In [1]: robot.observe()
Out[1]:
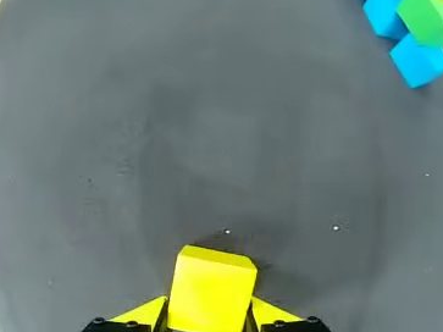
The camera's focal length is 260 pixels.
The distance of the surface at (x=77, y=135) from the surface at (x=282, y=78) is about 11.6 cm.
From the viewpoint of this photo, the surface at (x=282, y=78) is 13.4 cm away.
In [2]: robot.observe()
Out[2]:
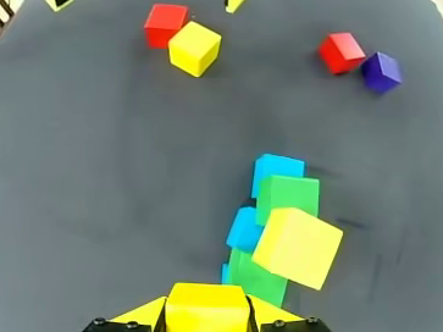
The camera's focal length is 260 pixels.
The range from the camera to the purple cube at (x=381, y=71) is 21.2 cm.
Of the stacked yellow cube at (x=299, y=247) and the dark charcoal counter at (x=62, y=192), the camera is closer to the stacked yellow cube.
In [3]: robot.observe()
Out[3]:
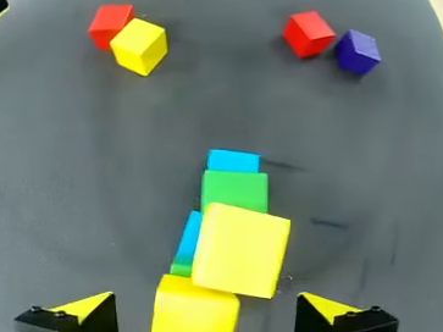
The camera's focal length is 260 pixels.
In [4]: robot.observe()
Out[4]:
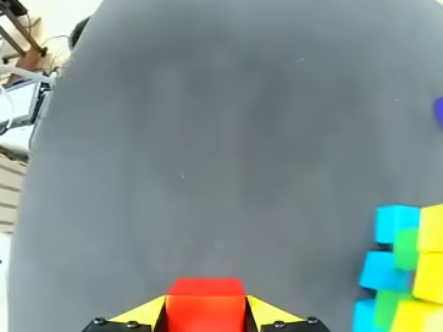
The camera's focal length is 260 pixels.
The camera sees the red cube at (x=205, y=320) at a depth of 8.0 cm.
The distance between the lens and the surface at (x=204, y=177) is 19.5 cm.
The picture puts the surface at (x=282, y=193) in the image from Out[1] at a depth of 12.2 cm.
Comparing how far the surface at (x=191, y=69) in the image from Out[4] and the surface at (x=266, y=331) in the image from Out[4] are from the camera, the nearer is the surface at (x=266, y=331) in the image from Out[4].
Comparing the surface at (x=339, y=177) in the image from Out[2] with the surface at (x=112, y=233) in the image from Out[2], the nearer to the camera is the surface at (x=112, y=233) in the image from Out[2].
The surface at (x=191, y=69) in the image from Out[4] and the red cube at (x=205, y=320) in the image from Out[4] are 20.2 cm apart.
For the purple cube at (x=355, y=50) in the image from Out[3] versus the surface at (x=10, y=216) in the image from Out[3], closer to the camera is the surface at (x=10, y=216) in the image from Out[3].
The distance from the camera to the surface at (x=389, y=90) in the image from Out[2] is 24.4 cm.
